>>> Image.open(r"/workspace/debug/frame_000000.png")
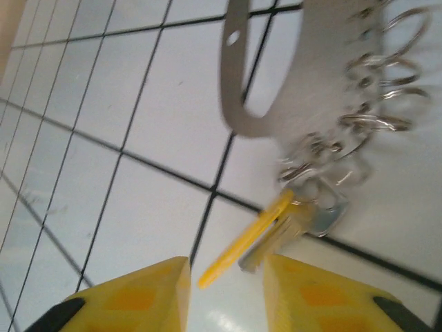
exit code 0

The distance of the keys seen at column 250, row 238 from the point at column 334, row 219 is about 38 millimeters.
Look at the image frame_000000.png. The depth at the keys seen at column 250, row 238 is 123 millimeters.
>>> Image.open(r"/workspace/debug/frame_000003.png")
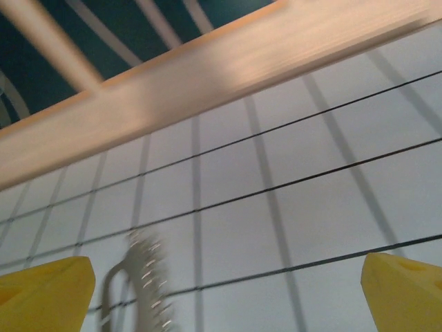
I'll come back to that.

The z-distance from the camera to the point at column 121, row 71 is 451 millimeters.
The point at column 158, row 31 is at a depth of 409 millimeters.
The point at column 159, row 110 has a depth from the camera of 512 millimeters.
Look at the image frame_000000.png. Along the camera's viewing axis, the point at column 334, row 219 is 104 millimeters out.
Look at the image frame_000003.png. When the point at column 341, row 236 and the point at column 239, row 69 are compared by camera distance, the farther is the point at column 239, row 69.
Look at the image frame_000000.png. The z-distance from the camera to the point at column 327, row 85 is 117 millimeters.
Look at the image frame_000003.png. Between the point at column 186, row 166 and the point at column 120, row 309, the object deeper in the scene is the point at column 186, row 166.
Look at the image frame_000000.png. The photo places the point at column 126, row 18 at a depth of 247 millimeters.
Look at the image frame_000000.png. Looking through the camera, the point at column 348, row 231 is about 101 millimeters away.
